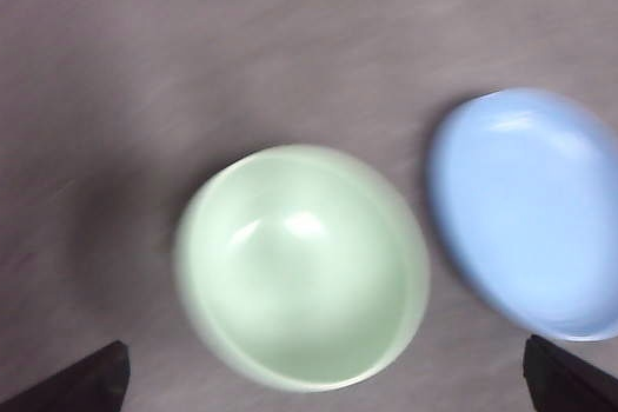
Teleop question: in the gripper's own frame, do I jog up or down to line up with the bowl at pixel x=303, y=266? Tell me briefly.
Move the gripper down.

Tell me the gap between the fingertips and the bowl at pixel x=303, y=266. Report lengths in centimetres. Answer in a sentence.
The gap between the jaw tips and the bowl is about 22.4cm.

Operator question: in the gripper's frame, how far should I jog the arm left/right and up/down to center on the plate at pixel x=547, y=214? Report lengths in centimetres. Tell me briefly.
You'd move 17.0cm right and 6.8cm down.

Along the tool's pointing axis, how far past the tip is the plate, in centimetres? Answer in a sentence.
The plate lies ahead of the gripper tips, along the gripper axis, by 29.0cm.

